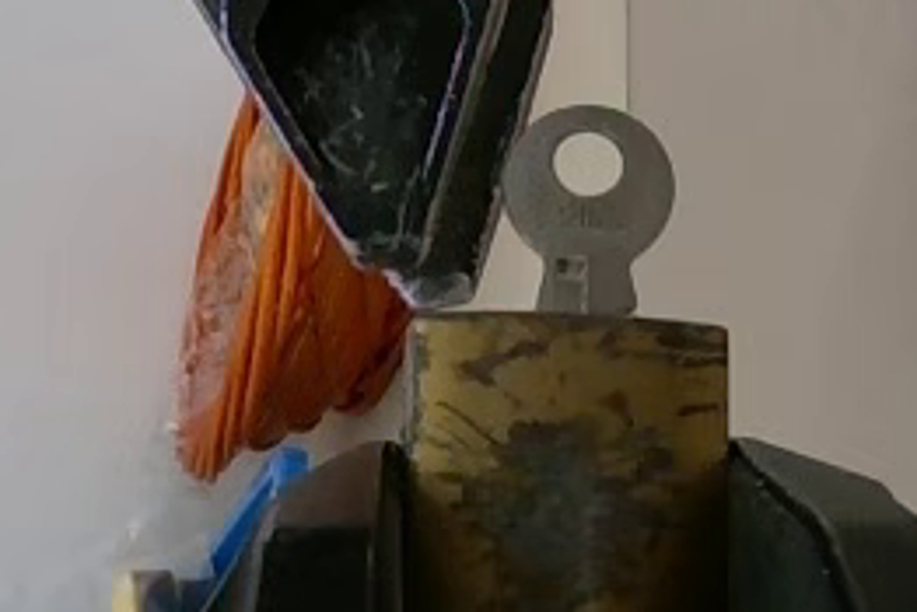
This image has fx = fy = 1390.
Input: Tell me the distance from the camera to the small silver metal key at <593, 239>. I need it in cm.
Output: The depth is 10.3 centimeters.
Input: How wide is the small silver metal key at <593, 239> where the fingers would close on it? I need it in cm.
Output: Best guess: 1.2 centimeters.
